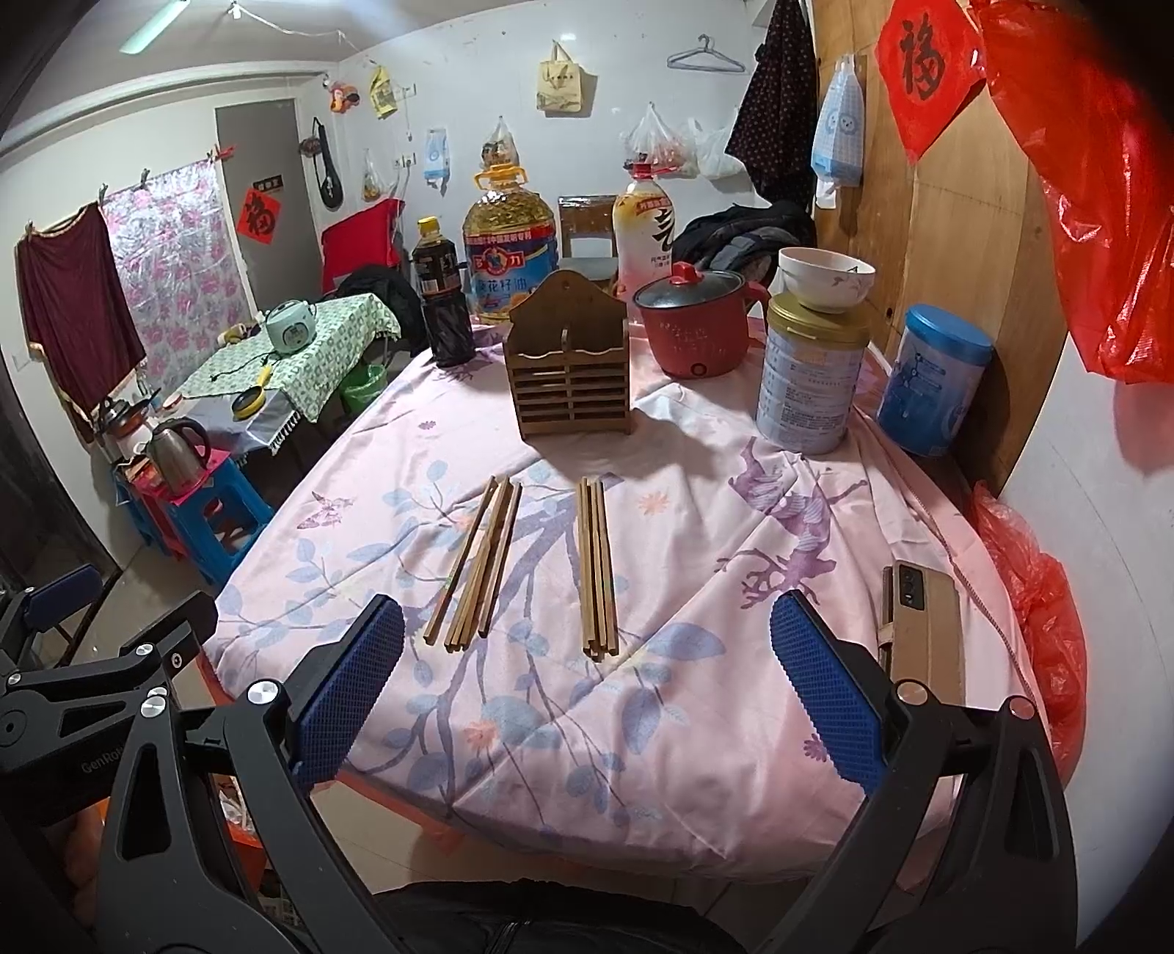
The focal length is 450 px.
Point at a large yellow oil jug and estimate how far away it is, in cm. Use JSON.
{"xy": [511, 253], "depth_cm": 71.0}
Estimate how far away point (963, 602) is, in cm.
32.1
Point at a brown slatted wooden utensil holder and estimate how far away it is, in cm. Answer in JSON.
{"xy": [573, 368], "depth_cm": 52.1}
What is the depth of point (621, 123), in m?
2.04
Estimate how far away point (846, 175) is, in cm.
74.9
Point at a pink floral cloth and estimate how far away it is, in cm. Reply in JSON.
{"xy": [675, 698], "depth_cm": 30.8}
